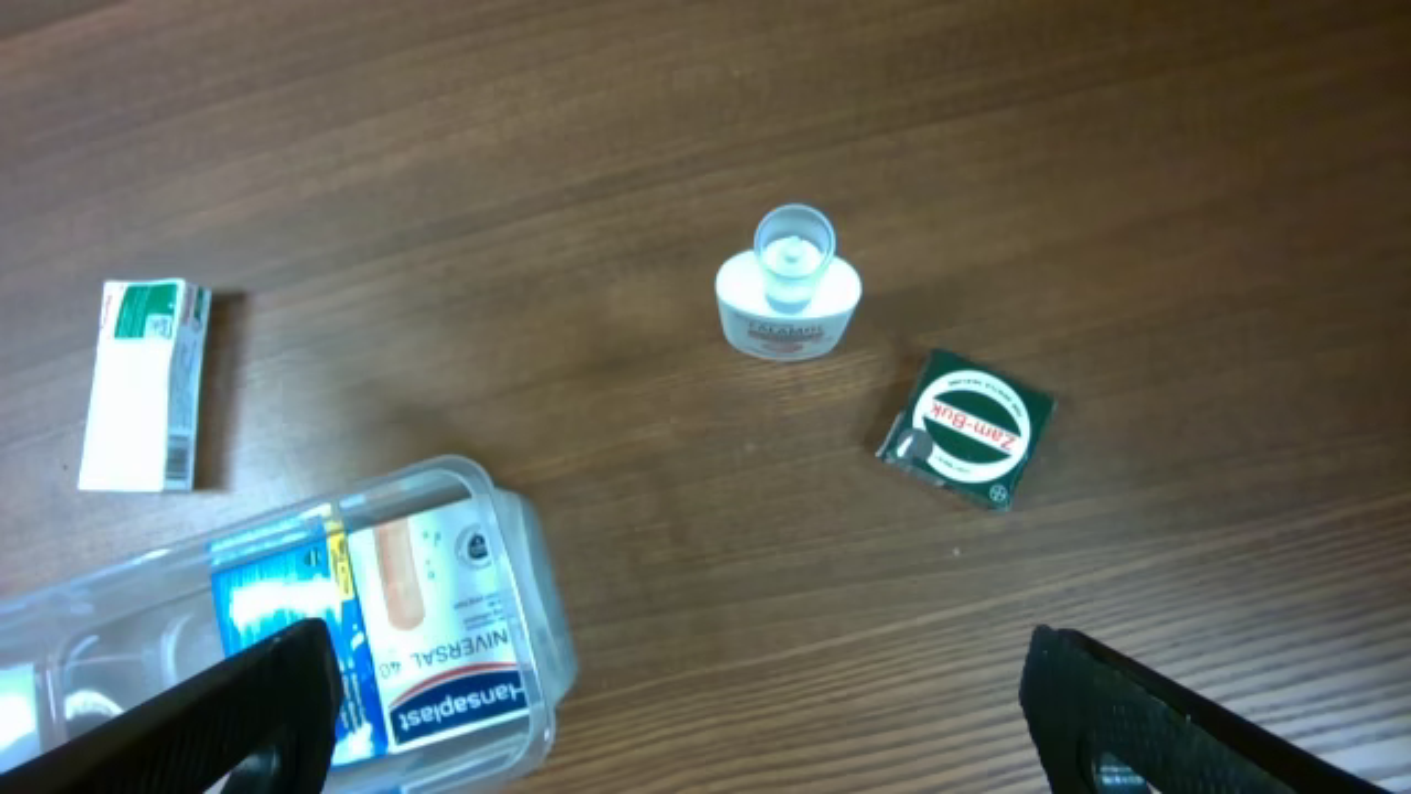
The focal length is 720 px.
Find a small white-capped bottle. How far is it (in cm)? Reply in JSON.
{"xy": [785, 285], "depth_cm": 28.6}
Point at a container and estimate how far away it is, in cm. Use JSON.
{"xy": [111, 636], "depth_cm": 40.2}
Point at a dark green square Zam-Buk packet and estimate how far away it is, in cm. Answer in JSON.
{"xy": [966, 428], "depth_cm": 35.7}
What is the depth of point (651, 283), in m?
0.414
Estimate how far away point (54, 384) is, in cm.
43.3
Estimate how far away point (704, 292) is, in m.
0.411
